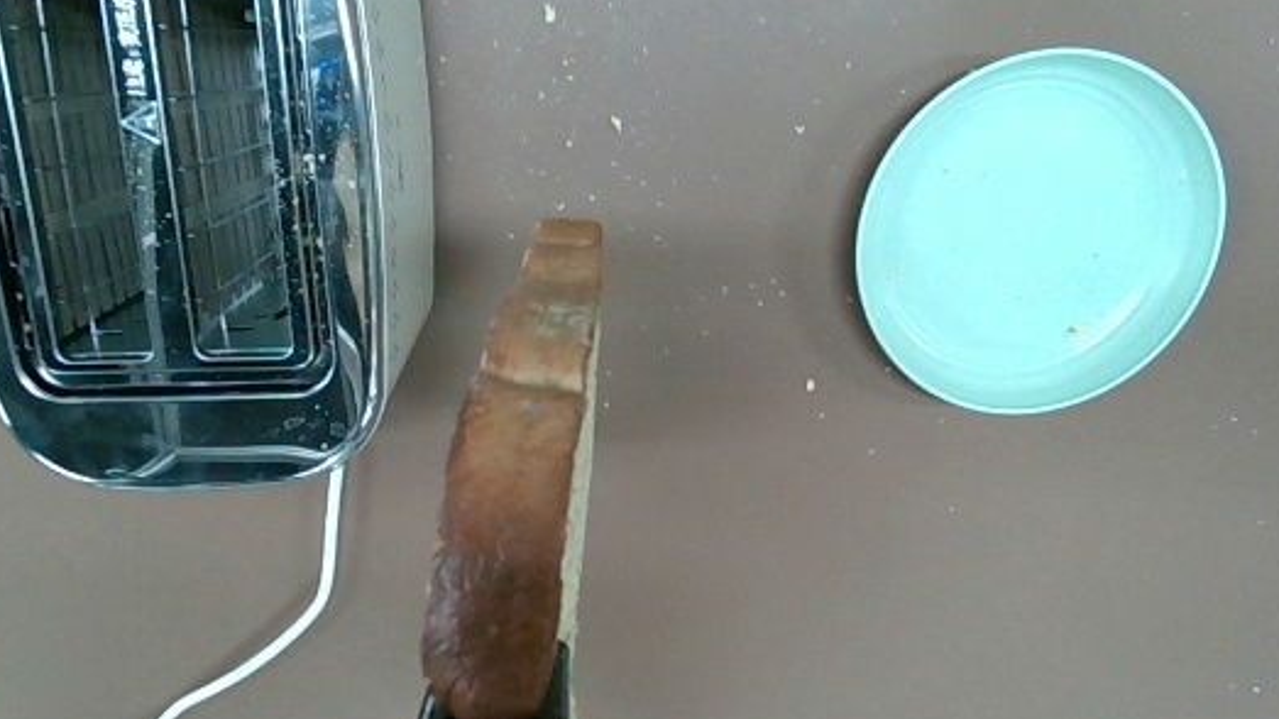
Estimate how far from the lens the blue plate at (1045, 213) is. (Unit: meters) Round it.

0.52

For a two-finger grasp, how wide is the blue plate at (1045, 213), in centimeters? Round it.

20

